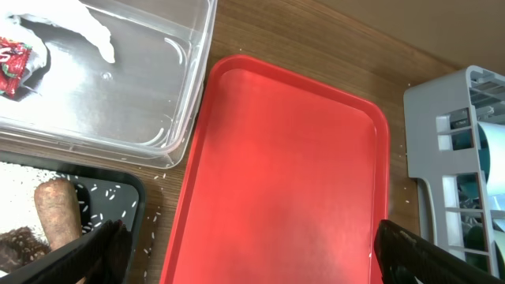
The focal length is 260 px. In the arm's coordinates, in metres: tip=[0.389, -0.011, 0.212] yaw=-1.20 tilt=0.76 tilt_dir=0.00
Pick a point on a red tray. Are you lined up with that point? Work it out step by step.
Red tray: pixel (282, 206)
Going straight down, the gripper lands at: (189, 214)
Error right in the image ~ 0.120 m
Error up in the image ~ 0.010 m
Image right, in the arm's axes = (cos(yaw), sin(yaw)) = (cos(-1.20), sin(-1.20)) = (0.362, -0.932)
Image up, in the arm's axes = (-sin(yaw), cos(yaw)) = (0.932, 0.362)
Move = error right * image right + error up * image up = 0.120 * (0.362, -0.932) + 0.010 * (0.932, 0.362) = (0.053, -0.108) m
Goal = tip + move = (0.389, -0.011) + (0.053, -0.108) = (0.442, -0.119) m
Length of the move = sqrt(0.053**2 + (-0.108)**2) = 0.120 m
Lined up (within 0.02 m)? 0.120 >= 0.02, so no
